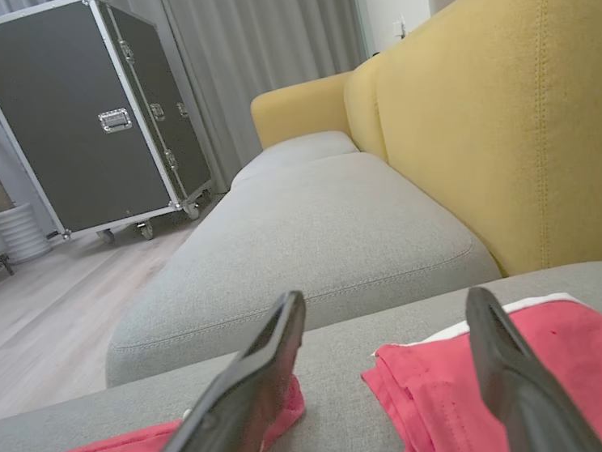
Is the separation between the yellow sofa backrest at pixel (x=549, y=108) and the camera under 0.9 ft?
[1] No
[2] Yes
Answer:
1
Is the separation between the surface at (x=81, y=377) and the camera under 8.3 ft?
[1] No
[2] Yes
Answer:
2
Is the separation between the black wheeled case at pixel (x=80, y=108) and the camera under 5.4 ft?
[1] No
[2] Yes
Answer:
1
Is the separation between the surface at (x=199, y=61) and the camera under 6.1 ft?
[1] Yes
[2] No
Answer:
2
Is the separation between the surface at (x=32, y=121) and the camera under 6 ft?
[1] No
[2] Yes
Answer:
1
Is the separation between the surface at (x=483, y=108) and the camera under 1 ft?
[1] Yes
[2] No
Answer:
2
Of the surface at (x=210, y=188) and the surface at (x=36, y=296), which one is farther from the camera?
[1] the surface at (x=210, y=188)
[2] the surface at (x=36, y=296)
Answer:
1
